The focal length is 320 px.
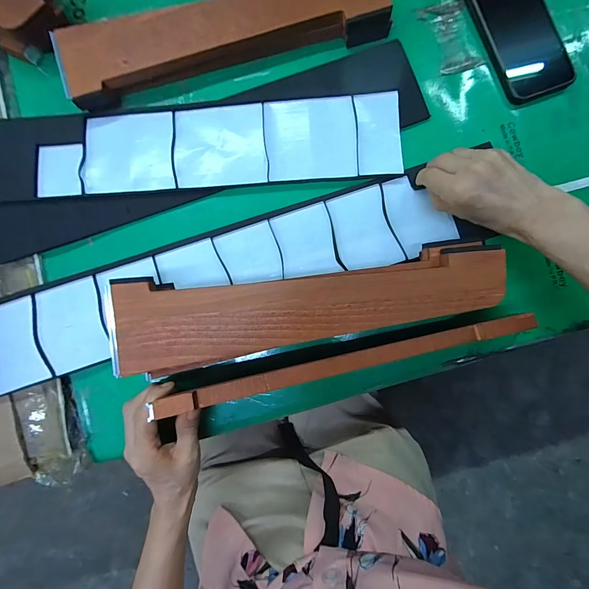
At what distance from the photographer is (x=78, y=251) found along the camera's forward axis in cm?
35.1

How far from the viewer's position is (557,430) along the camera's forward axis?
1.014 meters

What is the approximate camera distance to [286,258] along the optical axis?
34.1 cm

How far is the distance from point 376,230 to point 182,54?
0.905 ft

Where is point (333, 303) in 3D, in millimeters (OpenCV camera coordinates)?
(34, 7, 280)

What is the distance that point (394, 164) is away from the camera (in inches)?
13.49

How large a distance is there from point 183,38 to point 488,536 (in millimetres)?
1395

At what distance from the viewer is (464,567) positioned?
3.105 ft

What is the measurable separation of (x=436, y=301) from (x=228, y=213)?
0.761 ft

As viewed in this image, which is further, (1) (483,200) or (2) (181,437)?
(2) (181,437)

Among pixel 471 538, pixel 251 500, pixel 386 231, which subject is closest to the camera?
pixel 386 231

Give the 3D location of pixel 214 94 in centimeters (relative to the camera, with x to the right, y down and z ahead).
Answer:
(-9.1, -23.0, 36.0)

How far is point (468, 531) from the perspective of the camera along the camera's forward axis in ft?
3.192

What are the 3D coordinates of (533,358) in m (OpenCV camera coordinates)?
(0.753, 0.200, 1.001)

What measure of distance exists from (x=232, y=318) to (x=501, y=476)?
113.3 cm

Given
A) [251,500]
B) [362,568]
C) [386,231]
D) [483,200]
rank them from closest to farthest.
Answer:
1. [362,568]
2. [483,200]
3. [386,231]
4. [251,500]

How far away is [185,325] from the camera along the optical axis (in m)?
0.279

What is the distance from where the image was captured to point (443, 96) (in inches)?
13.65

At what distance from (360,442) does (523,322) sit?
25.9 cm

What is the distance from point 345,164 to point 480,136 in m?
0.156

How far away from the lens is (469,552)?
0.962 metres

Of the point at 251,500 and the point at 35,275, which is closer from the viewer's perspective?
the point at 35,275
